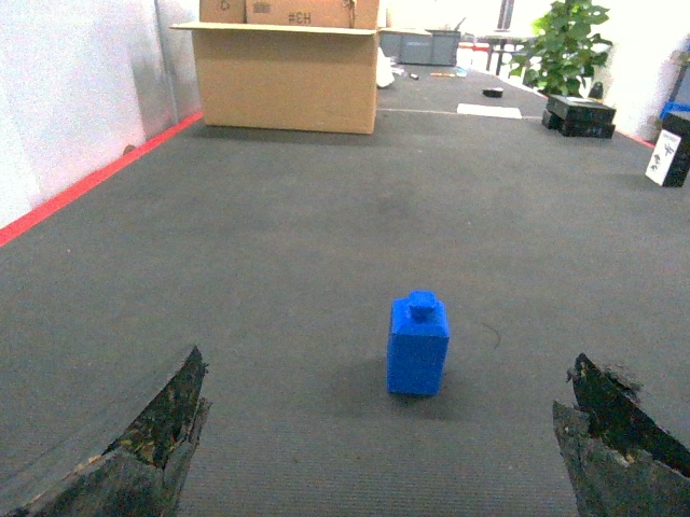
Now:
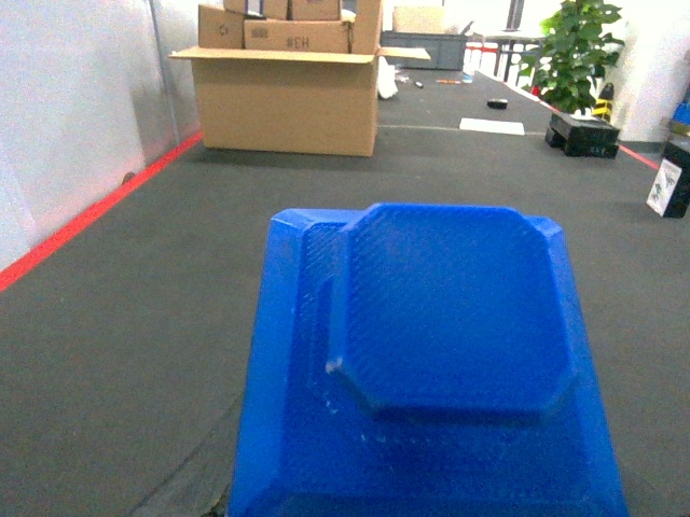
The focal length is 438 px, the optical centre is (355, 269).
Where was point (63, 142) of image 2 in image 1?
[65, 105]
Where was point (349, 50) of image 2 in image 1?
[351, 25]
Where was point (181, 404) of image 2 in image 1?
[198, 337]
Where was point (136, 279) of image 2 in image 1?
[143, 233]
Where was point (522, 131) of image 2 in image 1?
[519, 116]
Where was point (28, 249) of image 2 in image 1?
[31, 208]
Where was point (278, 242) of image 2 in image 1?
moved
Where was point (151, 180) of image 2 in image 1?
[152, 151]
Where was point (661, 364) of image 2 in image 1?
[673, 304]
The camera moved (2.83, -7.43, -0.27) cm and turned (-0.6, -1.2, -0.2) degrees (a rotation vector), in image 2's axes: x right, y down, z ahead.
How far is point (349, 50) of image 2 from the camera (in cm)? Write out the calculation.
Match in image 1: (351, 25)
Lens distortion: small
Corrected for the turn = (351, 25) rotated by (0.6, 1.2, 0.2) degrees = (361, 19)
Shift in y = 19 − 50 = -31 px
Pixels from centre = 19 − 269 = -250 px
Depth = (focal length × move down − pixels from centre × move ahead) ÷ shift = (438 × (-7.43) − (-250) × (-0.27)) ÷ (-31) = (-3254.34 − 67.5) ÷ (-31) = -3321.84 ÷ (-31) = 107.2 cm
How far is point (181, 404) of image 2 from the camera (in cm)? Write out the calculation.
Match in image 1: (198, 337)
Lens distortion: small
Corrected for the turn = (198, 337) rotated by (0.6, 1.2, 0.2) degrees = (208, 331)
Shift in y = 331 − 404 = -73 px
Pixels from centre = 331 − 269 = 62 px
Depth = (focal length × move down − pixels from centre × move ahead) ÷ shift = (438 × (-7.43) − 62 × (-0.27)) ÷ (-73) = (-3254.34 − (-16.74)) ÷ (-73) = -3237.6 ÷ (-73) = 44.4 cm
